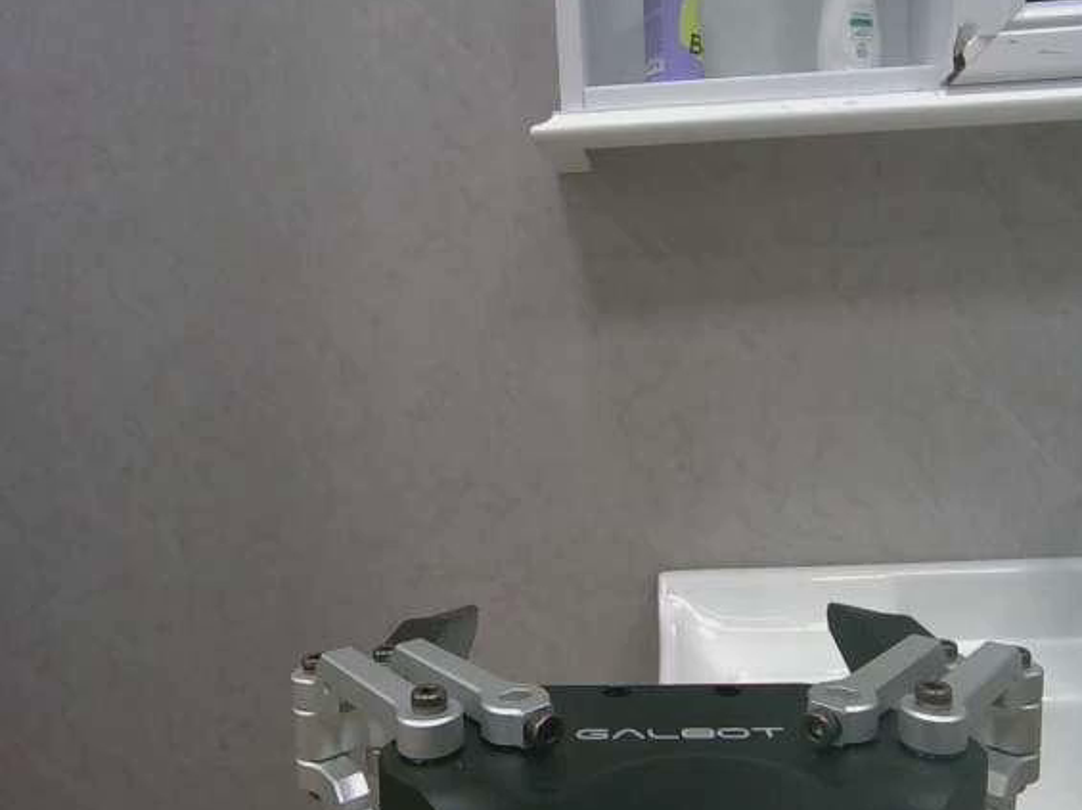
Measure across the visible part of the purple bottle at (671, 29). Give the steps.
Real size ≈ 4.1 cm
Opposite edges: (646, 29), (701, 29)
Apparent size = 701 - 646 = 55 px
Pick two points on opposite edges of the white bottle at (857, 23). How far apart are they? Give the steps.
Real size ≈ 4.2 cm
Opposite edges: (820, 23), (878, 23)
Apparent size = 878 - 820 = 58 px
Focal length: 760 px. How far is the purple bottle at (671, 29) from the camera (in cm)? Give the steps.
Distance from the camera = focal length × real size / apparent size = 760 × 4.1 / 55 = 56.7 cm
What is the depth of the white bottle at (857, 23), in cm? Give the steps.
Distance from the camera = focal length × real size / apparent size = 760 × 4.2 / 58 = 55.0 cm
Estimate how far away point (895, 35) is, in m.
0.621
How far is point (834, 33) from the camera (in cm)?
55.7
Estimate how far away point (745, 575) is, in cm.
70.0
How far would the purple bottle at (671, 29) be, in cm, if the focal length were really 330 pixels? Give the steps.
Distance from the camera = focal length × real size / apparent size = 330 × 4.1 / 55 = 24.6 cm
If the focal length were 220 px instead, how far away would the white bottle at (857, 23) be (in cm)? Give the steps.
Distance from the camera = focal length × real size / apparent size = 220 × 4.2 / 58 = 15.9 cm
